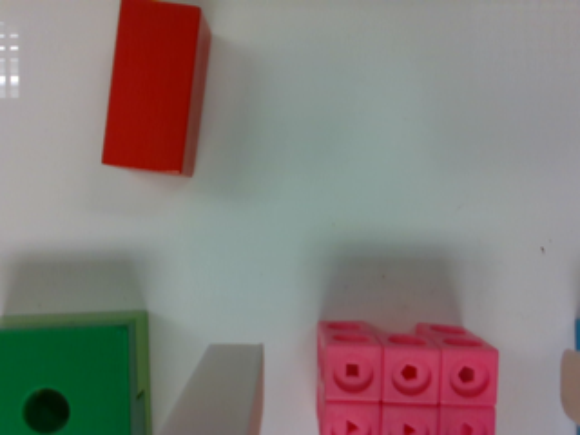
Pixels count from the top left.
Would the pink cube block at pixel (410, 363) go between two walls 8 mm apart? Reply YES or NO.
NO

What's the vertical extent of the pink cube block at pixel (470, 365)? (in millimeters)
about 39 mm

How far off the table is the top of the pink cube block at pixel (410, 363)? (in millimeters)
about 40 mm

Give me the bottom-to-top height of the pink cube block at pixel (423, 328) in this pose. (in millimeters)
about 19 mm

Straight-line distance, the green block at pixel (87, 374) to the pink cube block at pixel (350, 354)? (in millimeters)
about 94 mm

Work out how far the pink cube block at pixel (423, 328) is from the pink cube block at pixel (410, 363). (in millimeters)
about 31 mm

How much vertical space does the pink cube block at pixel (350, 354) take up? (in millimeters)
about 40 mm

